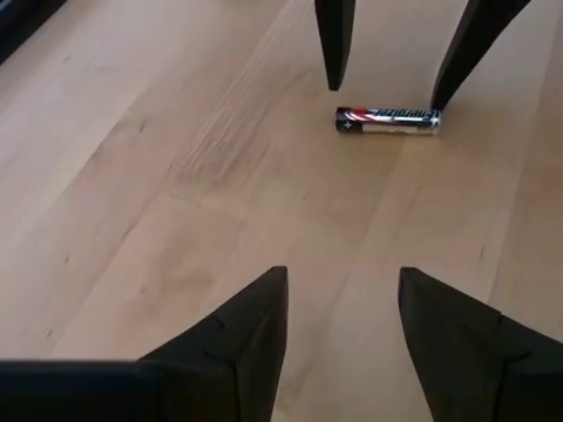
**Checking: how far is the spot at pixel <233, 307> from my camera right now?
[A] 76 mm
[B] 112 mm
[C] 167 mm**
A

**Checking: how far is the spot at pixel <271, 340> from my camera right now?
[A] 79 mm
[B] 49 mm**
A

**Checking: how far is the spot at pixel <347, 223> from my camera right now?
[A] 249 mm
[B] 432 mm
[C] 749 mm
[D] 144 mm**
D

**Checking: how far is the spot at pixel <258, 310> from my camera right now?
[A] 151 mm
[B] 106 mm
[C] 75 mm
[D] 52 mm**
C

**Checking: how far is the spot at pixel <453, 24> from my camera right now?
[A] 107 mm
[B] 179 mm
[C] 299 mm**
B

